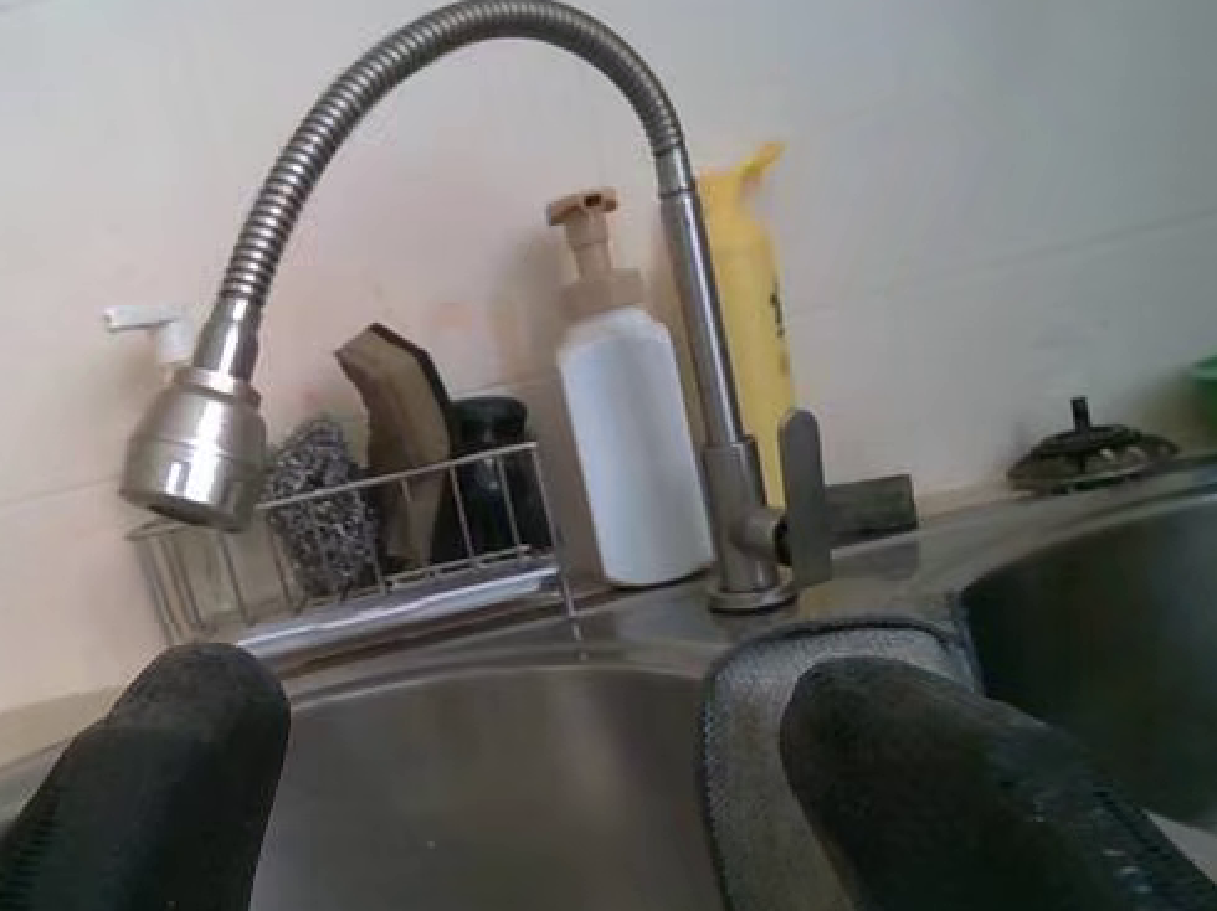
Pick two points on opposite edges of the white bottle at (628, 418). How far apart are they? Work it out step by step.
Physical size ≈ 18.7 cm
Opposite edges: (583, 192), (661, 582)
Size in the image = √((661 − 583)² + (582 − 192)²) = 398 px
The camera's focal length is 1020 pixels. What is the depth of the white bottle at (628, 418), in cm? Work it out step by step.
Depth = focal length × physical size ÷ size in the image = 1020 × 18.7 ÷ 398 = 47.9 cm
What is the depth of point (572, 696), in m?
0.435
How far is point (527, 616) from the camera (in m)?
0.489
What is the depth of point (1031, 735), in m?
0.074
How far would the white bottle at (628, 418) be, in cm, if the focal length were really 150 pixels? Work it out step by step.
Depth = focal length × physical size ÷ size in the image = 150 × 18.7 ÷ 398 = 7.0 cm
